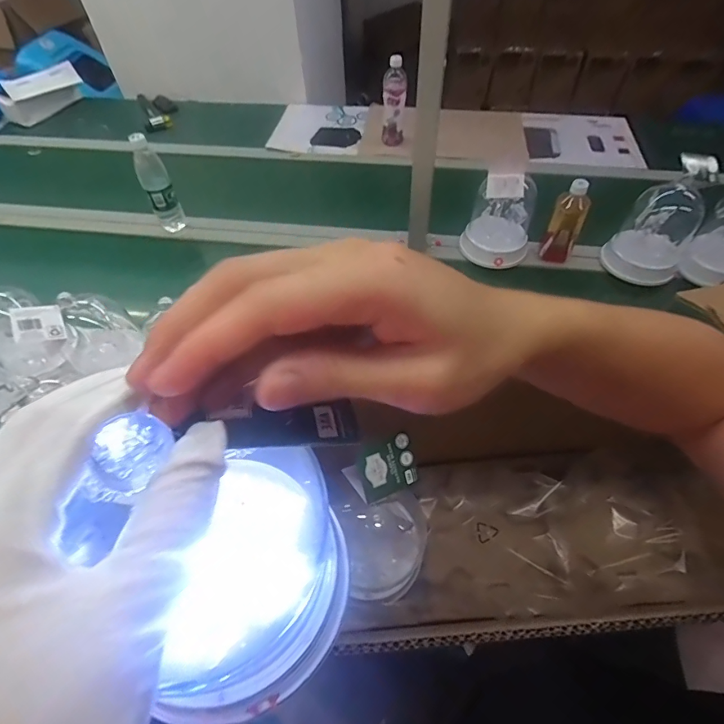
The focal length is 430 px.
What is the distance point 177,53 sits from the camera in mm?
1447

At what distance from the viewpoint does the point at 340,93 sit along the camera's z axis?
77.78 inches

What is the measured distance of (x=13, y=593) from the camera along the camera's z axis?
0.364 ft

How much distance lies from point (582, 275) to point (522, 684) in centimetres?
80.2

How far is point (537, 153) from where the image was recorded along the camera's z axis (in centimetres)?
130.2

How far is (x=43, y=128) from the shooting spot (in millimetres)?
1463

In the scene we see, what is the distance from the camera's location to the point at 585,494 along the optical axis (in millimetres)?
646

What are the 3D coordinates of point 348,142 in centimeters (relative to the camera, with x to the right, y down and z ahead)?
(-4.2, -66.6, 131.0)

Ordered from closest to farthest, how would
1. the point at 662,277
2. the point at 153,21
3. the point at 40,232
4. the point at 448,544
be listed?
the point at 448,544 → the point at 662,277 → the point at 40,232 → the point at 153,21

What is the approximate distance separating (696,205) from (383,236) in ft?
2.111

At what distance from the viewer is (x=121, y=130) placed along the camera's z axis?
1.402 meters

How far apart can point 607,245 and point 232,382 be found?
1.006 meters

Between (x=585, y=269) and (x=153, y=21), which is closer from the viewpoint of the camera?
(x=585, y=269)

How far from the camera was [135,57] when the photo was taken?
1451 mm

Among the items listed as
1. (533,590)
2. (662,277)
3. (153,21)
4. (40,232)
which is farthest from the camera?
(153,21)

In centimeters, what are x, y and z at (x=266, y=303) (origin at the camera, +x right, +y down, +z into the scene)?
(-3.0, -1.8, 13.4)

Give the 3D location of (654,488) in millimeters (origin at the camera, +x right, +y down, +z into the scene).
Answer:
(408, 177, 602)

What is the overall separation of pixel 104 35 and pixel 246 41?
0.464 metres

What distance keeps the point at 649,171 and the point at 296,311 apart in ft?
4.499

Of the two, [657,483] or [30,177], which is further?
[30,177]

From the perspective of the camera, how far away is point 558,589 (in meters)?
0.547

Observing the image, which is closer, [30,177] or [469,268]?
[469,268]

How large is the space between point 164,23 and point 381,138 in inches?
32.29
